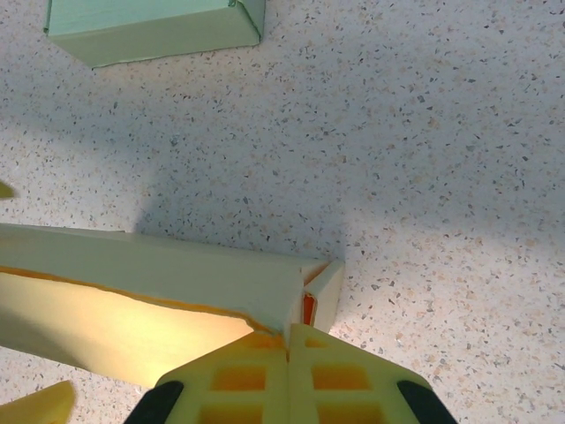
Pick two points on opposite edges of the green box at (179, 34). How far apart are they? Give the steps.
Real span ≈ 15.1 cm
Opposite edges: (46, 34), (262, 34)
Span in pixels = 262 − 46 = 216 px
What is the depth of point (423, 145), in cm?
20.0
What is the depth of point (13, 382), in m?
0.271
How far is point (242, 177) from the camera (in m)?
0.231
